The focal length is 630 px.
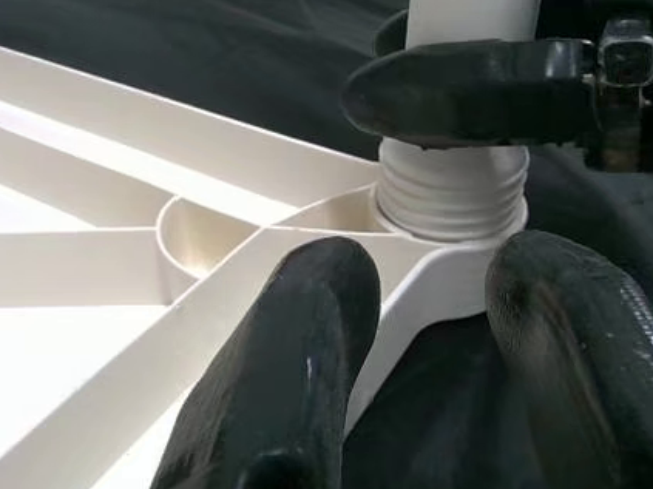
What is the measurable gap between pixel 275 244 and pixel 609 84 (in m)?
0.105

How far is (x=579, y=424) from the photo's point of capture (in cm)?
6.3

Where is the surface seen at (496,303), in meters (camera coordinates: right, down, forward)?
(0.026, 0.009, 0.094)

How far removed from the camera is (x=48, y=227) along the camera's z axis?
0.244 meters

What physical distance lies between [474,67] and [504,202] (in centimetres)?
5.4

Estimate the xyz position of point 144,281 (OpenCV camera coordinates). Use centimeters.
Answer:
(-5.6, 1.1, 20.2)

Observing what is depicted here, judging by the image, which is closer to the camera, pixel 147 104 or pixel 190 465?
pixel 190 465

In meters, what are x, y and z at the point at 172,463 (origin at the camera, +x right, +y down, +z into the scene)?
(-0.015, 0.022, 0.064)

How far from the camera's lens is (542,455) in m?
0.074

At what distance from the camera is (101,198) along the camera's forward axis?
24.4 centimetres

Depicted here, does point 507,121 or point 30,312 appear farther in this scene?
point 30,312

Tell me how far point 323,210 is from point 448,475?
9.7 cm

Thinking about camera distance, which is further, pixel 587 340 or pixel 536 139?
pixel 536 139

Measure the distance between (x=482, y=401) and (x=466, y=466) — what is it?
0.069 feet

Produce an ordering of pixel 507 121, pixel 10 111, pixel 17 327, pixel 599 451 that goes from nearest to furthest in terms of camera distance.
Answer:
pixel 599 451 → pixel 507 121 → pixel 17 327 → pixel 10 111

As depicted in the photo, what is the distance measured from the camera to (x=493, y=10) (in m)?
0.159

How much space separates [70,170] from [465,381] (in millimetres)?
169

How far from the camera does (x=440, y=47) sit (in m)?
0.156

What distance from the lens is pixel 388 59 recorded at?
0.535 ft

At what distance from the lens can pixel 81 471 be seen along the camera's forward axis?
5.95 inches

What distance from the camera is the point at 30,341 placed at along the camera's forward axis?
0.638 ft

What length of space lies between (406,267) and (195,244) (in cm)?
7.5

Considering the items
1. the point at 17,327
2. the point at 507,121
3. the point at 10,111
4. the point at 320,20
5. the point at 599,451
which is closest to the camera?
the point at 599,451
